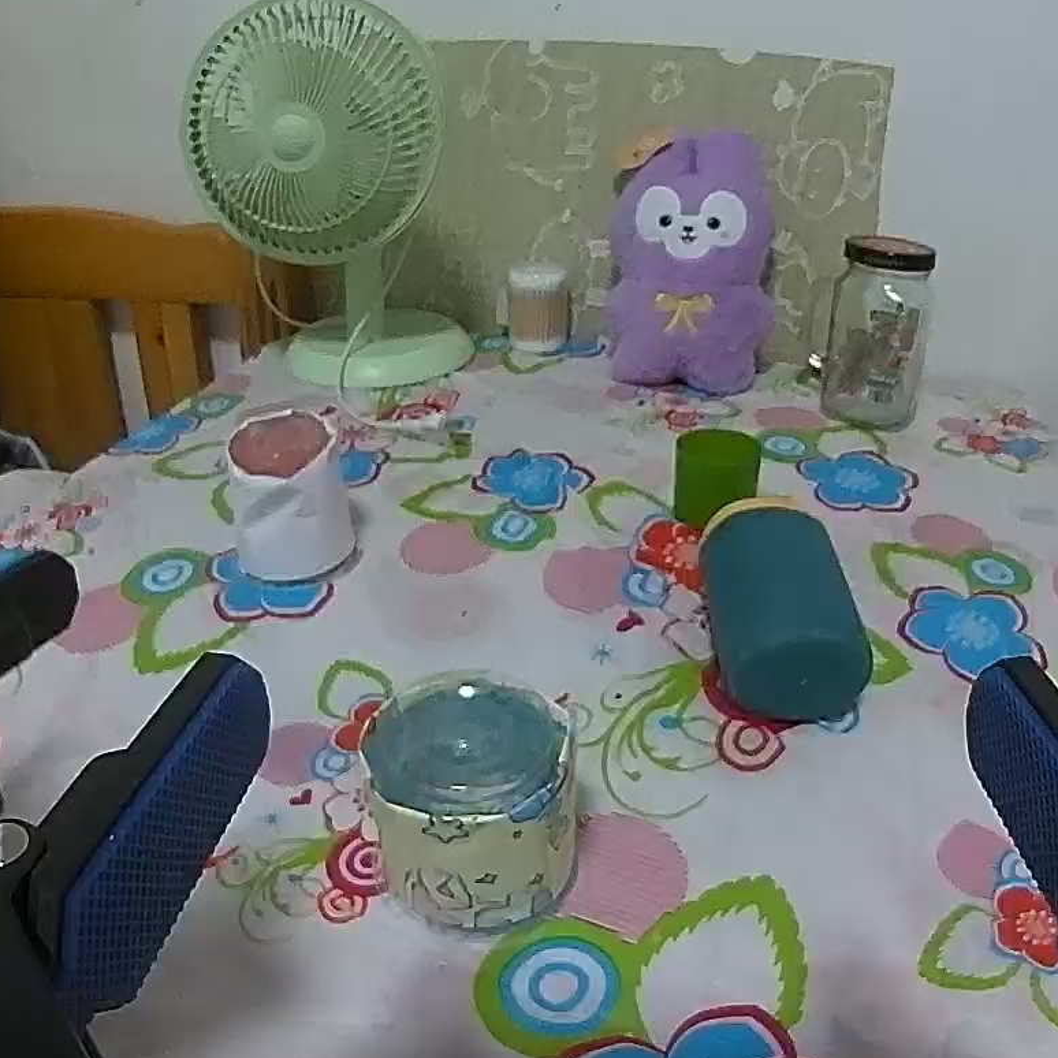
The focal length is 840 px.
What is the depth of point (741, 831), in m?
0.286
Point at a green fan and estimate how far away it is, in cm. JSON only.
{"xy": [316, 175], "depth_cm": 57.5}
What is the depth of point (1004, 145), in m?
0.671
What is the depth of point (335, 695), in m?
0.345
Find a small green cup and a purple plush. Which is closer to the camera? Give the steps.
Small green cup: pixel (715, 476), depth ≈ 47.8 cm
Purple plush: pixel (688, 264), depth ≈ 66.7 cm
Comparison: 47.8 < 66.7
Closer: small green cup
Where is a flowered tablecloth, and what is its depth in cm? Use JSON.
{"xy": [760, 995], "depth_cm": 21.9}
